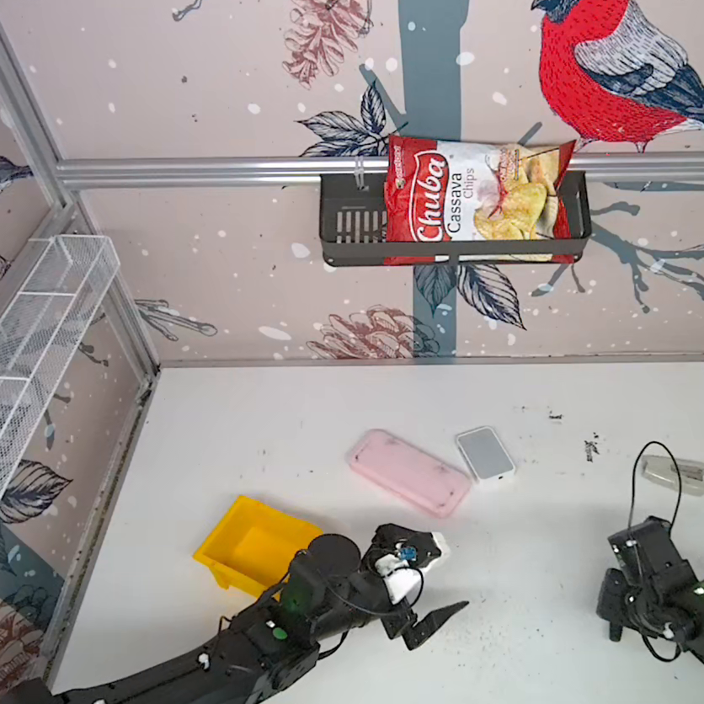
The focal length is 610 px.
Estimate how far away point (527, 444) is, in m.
1.10
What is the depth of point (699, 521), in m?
1.02
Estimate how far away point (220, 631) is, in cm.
58.2
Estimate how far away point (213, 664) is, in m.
0.55
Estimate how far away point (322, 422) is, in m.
1.14
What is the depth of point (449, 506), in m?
0.99
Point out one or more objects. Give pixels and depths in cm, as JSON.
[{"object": "small grey white box", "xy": [486, 457], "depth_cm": 106.2}]
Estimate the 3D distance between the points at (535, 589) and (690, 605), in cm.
33.2
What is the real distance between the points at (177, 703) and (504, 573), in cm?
55.8
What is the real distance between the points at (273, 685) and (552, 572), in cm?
49.5
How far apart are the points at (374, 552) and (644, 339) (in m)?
0.80
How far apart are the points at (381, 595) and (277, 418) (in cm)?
53.3
